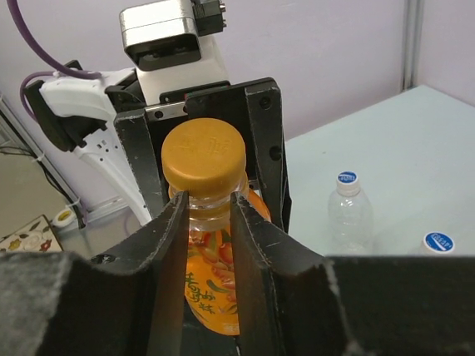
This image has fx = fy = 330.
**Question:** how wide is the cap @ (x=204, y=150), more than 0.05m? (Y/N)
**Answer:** N.

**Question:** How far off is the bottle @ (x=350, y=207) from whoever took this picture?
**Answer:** Approx. 0.466m.

